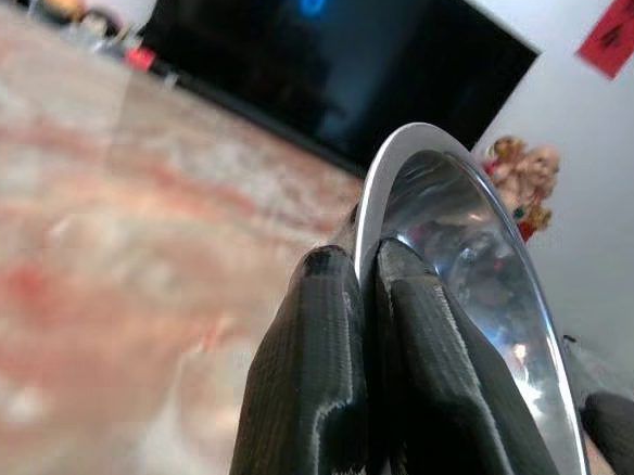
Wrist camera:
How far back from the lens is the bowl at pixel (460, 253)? 19.0 centimetres.
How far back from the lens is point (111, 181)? 38.8 centimetres.
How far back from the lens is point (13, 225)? 27.7 centimetres.
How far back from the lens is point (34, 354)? 21.3 centimetres.
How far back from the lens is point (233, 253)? 39.4 centimetres.
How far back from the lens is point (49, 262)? 26.7 centimetres.
